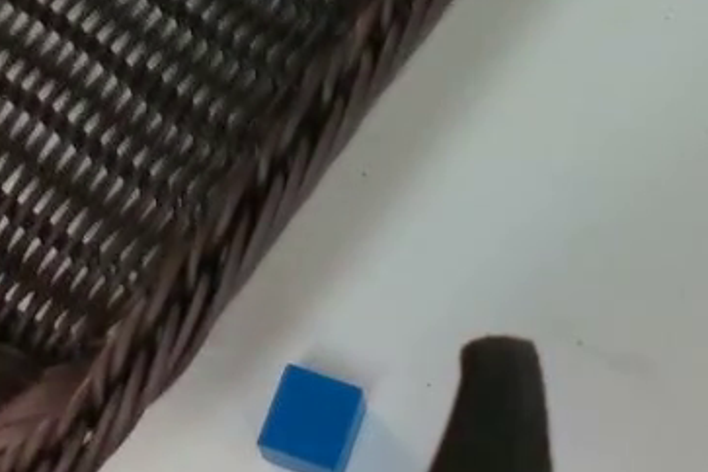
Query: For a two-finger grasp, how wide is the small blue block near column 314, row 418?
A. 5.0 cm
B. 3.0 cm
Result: B
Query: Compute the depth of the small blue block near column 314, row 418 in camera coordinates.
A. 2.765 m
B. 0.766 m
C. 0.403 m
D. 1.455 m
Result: C
